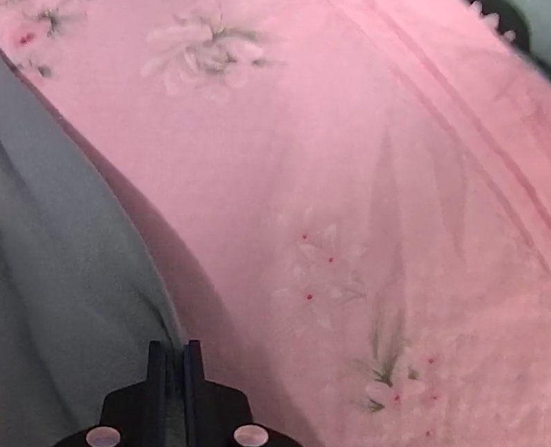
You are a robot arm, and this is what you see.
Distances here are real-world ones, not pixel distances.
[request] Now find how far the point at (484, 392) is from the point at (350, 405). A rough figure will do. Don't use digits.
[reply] Sixty-eight millimetres.
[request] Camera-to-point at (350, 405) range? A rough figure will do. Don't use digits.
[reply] One hundred fifty-seven millimetres.
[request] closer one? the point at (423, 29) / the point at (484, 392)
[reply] The point at (484, 392).
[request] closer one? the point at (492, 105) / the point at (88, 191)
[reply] The point at (88, 191).
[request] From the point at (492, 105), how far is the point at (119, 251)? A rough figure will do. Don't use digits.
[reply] Two hundred fourteen millimetres.
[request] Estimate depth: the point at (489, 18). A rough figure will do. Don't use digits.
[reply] Two hundred thirty-four millimetres.
